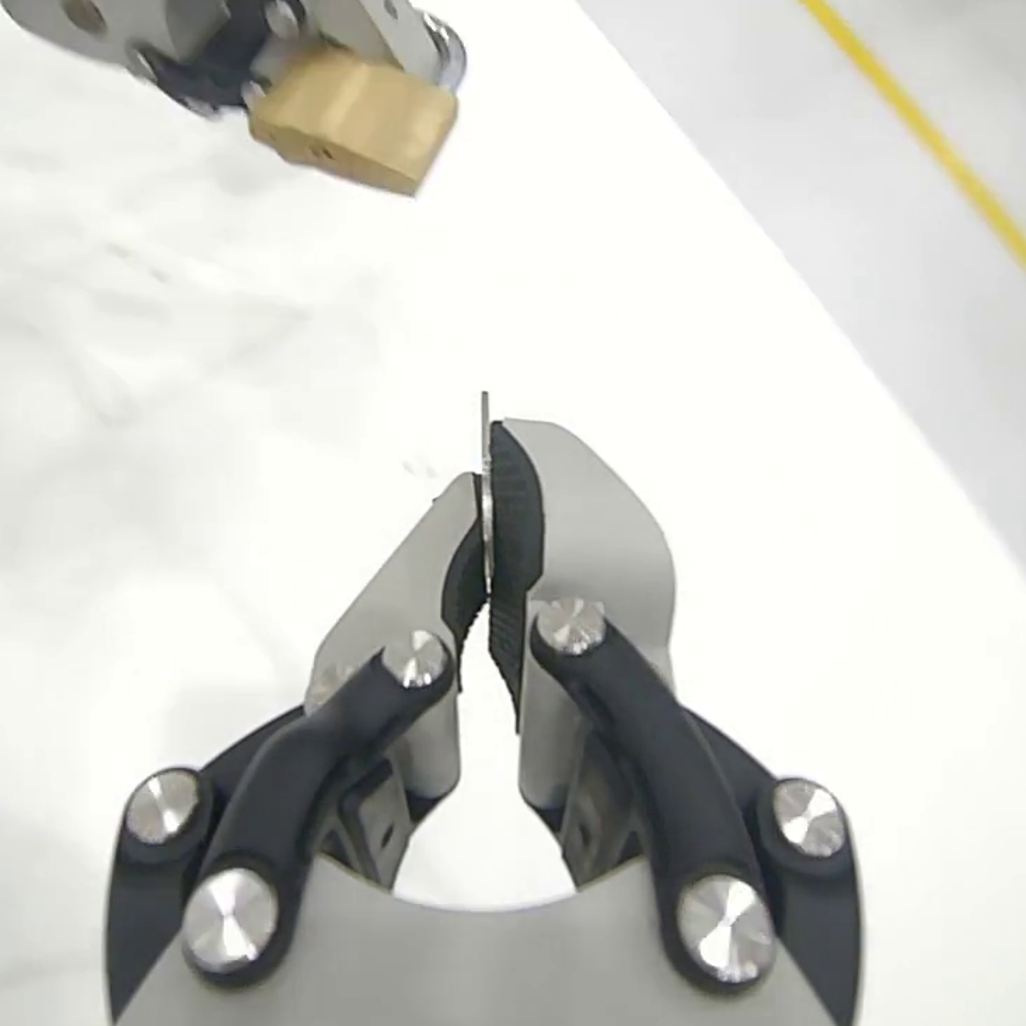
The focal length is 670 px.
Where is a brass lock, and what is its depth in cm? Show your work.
Location: (355, 119)
Endpoints: (332, 175), (369, 60)
Span in the image = √((369 - 332)² + (175 - 60)²) = 121 px
Real span ≈ 2.9 cm
Depth = focal length × real span / span in the image = 670 × 2.9 / 121 = 16.1 cm
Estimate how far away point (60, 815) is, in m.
0.272
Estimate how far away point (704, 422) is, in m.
0.391
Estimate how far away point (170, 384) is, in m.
0.326
